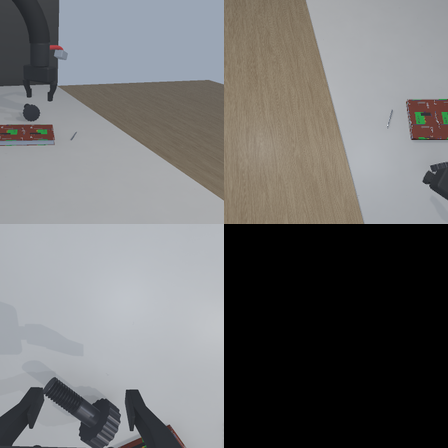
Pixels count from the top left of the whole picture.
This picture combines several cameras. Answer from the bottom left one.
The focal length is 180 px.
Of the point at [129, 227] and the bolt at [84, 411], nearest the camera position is the point at [129, 227].
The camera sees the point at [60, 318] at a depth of 168 millimetres.
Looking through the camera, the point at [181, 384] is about 207 millimetres away.
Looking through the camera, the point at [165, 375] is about 201 millimetres away.
